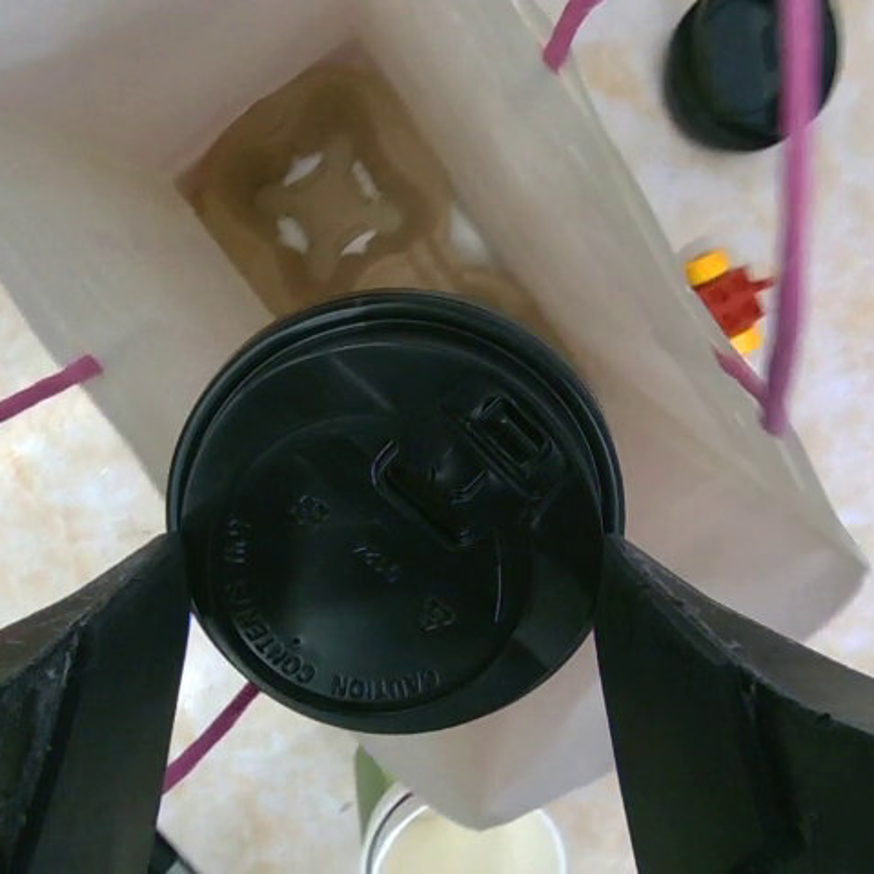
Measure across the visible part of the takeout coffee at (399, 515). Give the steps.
Real span ≈ 8.2 cm
Opposite edges: (335, 303), (462, 723)
Span in the image = √((462 - 335)² + (723 - 303)²) = 439 px
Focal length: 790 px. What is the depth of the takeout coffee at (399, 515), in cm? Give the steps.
Distance = focal length × real span / span in the image = 790 × 8.2 / 439 = 14.8 cm
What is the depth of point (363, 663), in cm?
14.6
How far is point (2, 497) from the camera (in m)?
0.399
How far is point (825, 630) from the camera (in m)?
0.520
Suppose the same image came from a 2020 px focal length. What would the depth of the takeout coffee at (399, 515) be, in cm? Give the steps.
Distance = focal length × real span / span in the image = 2020 × 8.2 / 439 = 37.7 cm
